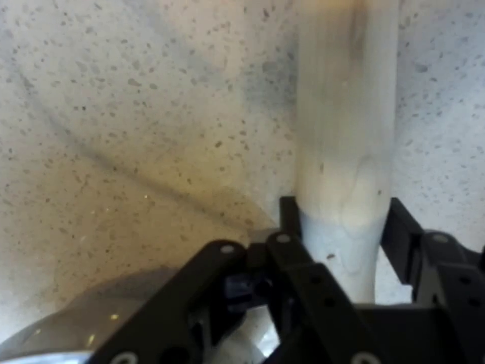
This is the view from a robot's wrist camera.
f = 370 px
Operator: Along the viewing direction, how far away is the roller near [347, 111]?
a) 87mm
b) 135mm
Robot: b) 135mm
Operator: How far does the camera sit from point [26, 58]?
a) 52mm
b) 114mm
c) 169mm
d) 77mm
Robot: c) 169mm
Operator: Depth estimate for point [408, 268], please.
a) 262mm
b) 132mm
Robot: b) 132mm
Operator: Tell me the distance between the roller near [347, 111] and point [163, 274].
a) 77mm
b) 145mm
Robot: b) 145mm
